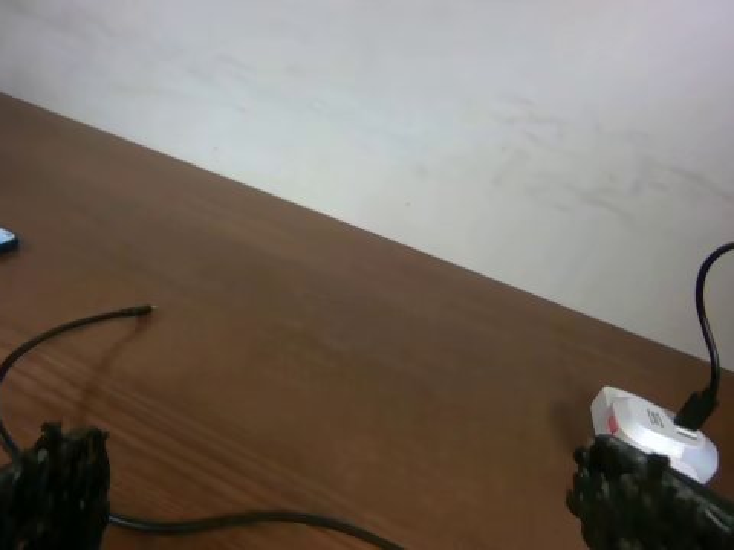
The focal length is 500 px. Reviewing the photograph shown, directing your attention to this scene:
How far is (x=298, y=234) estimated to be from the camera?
1.891 feet

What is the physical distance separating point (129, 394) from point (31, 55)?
613 millimetres

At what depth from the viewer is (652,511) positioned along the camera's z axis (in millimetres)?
77

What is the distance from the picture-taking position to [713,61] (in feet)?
1.59

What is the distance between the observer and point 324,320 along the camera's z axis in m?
0.44

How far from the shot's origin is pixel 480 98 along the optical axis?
0.55 meters

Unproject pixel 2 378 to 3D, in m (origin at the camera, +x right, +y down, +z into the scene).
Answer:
(-0.220, 0.062, 0.289)

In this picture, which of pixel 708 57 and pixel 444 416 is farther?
pixel 708 57

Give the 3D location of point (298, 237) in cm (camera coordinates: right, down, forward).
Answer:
(-7.9, -4.3, 57.2)

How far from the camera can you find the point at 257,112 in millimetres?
620

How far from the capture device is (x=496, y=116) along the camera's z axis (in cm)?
55.4

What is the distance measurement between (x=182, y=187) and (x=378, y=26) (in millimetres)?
295

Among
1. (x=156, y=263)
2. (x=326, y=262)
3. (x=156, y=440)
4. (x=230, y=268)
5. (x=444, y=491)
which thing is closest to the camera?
(x=156, y=440)

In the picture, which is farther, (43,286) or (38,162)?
(38,162)

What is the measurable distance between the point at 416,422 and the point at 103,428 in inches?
8.12

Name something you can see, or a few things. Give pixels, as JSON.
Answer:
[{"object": "cable", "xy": [11, 359]}]

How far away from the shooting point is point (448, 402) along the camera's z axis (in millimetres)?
394

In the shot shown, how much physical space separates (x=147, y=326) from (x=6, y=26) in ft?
1.91
